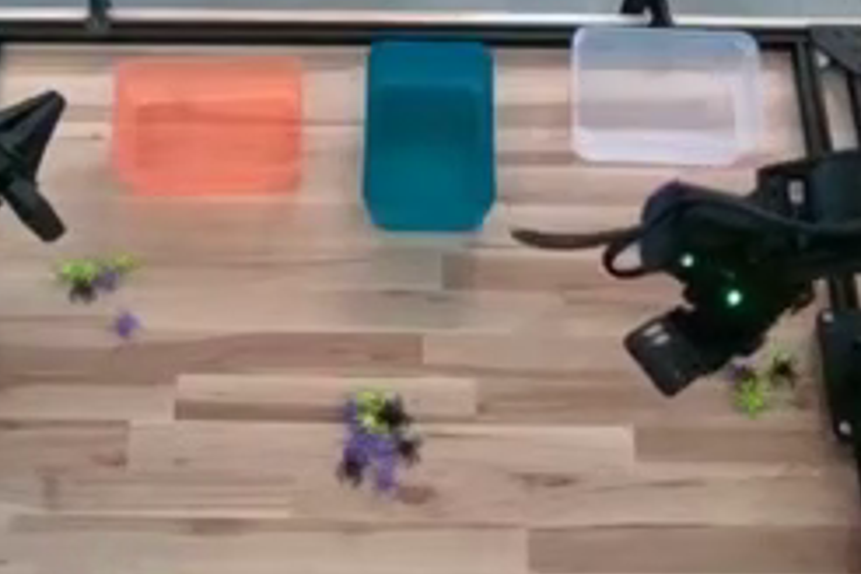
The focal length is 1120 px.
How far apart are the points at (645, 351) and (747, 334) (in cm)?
8.5
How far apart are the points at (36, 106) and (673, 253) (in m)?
0.537
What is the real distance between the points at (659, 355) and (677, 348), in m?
0.017
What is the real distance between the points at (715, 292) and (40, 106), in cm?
57.2
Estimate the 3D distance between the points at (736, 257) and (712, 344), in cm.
11.3
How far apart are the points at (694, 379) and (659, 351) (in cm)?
3.4
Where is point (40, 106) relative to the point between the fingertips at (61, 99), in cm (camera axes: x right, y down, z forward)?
-1.5, 0.7, -1.1
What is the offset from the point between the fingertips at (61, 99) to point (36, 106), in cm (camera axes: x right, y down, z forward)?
-1.7, 0.7, -1.3
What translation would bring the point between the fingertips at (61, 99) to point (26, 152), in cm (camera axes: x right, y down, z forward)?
-2.4, 4.6, -1.9
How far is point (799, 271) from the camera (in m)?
0.734
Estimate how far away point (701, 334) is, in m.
0.850
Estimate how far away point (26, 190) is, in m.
0.879
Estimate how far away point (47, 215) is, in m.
0.883
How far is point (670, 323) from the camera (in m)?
0.841
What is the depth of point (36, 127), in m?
0.933
